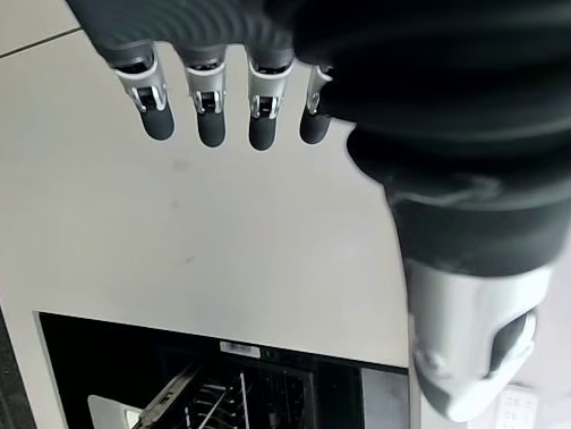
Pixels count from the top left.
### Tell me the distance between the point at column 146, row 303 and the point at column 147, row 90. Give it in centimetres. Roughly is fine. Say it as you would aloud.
Forty-three centimetres.

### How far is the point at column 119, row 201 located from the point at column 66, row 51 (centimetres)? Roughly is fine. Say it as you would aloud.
Twenty centimetres.

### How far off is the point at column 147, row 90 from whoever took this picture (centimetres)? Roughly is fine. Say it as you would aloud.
Fourteen centimetres.

